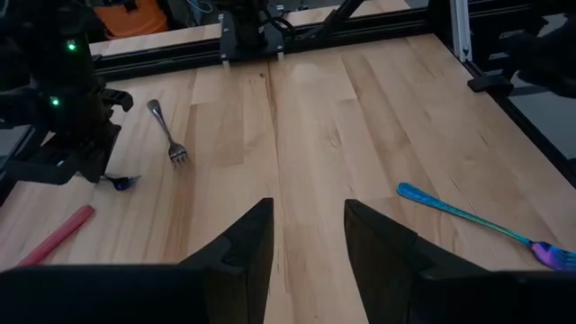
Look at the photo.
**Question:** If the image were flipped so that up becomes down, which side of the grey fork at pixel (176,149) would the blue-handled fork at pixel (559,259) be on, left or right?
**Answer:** right

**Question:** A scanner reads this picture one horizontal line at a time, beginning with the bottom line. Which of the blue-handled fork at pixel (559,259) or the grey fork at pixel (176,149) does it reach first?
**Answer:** the blue-handled fork

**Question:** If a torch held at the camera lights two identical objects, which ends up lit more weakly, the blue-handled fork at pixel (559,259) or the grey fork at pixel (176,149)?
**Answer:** the grey fork

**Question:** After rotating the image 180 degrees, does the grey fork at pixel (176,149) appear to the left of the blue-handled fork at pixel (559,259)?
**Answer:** no

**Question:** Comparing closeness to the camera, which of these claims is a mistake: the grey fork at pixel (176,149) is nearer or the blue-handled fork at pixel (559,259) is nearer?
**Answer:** the grey fork is nearer

